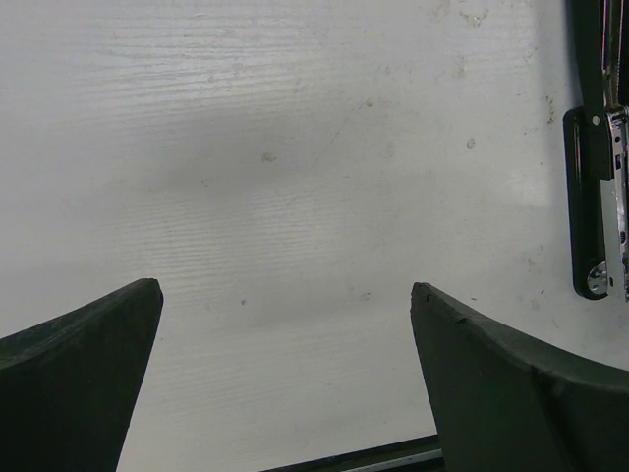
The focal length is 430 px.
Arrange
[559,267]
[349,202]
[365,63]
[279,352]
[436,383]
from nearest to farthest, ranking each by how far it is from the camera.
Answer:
[436,383], [365,63], [349,202], [279,352], [559,267]

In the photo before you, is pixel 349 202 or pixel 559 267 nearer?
pixel 349 202

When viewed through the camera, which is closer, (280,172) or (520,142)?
(280,172)

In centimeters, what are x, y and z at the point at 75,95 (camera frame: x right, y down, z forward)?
(-13.3, -7.8, 23.1)

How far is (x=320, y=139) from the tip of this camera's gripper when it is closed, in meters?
0.144

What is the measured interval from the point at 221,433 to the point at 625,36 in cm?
37.8

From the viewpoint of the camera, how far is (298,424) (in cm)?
32.7

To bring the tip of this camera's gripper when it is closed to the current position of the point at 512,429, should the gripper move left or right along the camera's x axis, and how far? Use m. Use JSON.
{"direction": "right", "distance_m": 0.047}

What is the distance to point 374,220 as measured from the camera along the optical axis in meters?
0.292

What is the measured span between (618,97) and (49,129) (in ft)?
1.137

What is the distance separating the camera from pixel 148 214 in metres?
0.258

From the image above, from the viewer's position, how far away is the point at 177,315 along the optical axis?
0.920ft

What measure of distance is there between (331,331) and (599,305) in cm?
22.8

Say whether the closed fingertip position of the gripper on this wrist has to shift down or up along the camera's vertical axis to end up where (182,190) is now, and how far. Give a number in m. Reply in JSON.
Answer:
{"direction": "up", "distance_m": 0.047}

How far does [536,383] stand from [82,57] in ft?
0.843

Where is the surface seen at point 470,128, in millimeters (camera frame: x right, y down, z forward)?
(104, -72, 287)

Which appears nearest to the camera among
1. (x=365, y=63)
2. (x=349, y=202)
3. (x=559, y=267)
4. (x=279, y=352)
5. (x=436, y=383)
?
(x=436, y=383)

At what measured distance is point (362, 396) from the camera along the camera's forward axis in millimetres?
332

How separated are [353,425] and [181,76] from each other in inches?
11.12

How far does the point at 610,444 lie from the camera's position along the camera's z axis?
0.056 meters

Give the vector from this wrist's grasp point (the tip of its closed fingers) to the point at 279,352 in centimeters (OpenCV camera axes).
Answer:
(-1.5, 6.5, 15.6)

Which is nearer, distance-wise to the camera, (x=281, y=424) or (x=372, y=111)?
(x=372, y=111)

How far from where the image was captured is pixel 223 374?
11.82 inches

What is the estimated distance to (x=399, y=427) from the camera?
13.74 inches

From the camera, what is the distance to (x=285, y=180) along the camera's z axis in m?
0.270

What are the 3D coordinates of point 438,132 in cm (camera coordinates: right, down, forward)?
(8.2, -6.8, 28.4)

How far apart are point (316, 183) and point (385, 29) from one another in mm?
101
